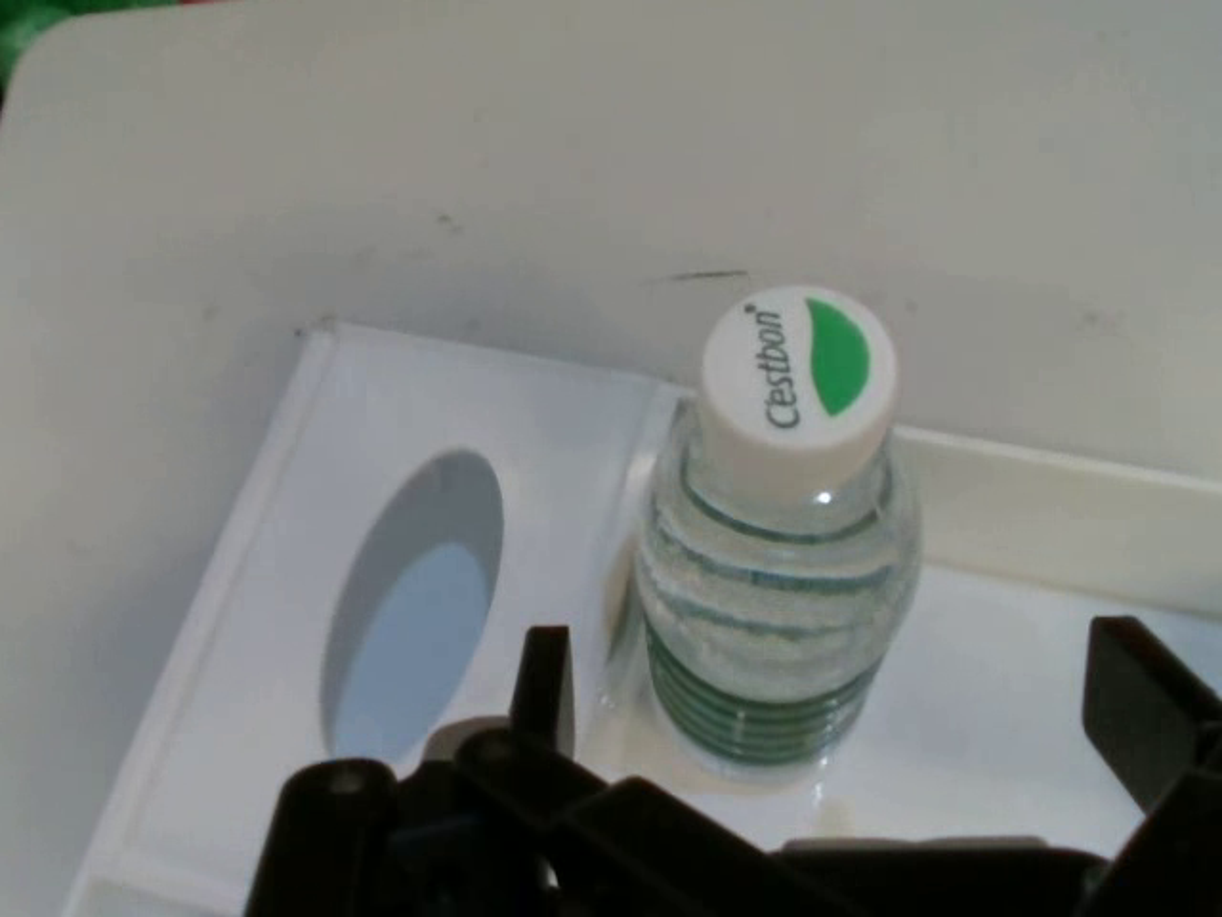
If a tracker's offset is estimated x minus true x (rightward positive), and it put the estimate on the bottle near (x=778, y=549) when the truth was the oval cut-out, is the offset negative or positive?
positive
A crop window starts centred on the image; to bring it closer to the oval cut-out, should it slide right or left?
left
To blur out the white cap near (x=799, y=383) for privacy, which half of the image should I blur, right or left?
right
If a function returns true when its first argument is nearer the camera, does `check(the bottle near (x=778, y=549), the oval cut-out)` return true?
yes
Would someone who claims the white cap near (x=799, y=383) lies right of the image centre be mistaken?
no
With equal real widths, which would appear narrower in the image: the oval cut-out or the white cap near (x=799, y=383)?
the oval cut-out
